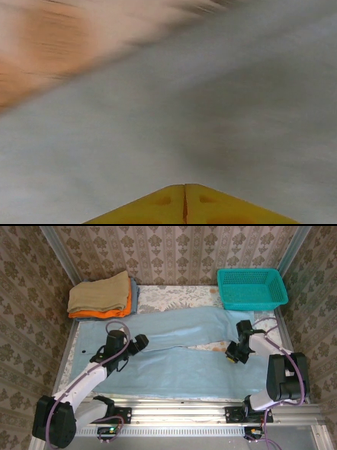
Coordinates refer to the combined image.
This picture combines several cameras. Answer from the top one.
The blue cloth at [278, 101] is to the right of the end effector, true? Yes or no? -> Yes
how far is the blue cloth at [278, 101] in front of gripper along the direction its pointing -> 1.2 cm or so.
